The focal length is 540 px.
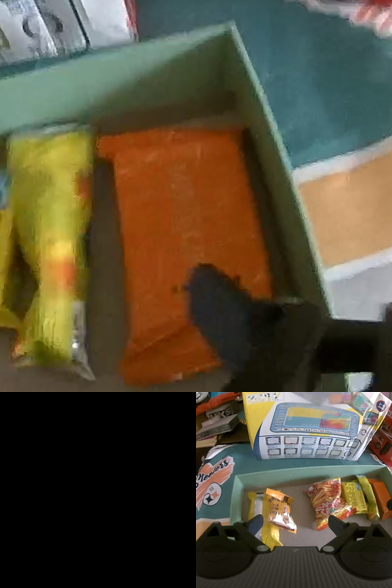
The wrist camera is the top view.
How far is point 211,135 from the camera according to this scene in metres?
0.244

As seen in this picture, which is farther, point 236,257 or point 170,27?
point 170,27

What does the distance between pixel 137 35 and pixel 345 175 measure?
0.152 m

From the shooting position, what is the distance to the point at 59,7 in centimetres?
28.4

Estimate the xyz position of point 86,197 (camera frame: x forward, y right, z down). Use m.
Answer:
(0.226, -0.047, 0.001)

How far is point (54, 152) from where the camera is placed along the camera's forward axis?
23.5 cm

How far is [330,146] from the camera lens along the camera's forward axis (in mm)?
262

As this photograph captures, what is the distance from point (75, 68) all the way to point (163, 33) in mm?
96

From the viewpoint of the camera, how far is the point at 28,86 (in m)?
0.234

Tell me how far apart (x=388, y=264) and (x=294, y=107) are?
0.096 metres

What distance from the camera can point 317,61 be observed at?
11.26 inches

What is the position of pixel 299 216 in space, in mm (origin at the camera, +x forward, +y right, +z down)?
(185, 36, 7)

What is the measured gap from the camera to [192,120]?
259 mm

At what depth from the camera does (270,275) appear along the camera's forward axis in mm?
210

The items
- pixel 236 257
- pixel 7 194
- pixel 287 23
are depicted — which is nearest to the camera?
pixel 236 257

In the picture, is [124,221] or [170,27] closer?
[124,221]

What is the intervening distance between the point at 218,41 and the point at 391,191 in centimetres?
10.6

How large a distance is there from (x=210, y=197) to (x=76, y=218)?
0.186 ft

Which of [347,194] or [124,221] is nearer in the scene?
[124,221]

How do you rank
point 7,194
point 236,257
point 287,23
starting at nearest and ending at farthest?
point 236,257
point 7,194
point 287,23

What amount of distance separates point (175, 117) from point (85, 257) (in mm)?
80

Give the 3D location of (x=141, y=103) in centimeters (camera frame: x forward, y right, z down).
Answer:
(25.3, -2.6, -4.4)

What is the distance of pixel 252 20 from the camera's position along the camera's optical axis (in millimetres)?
309
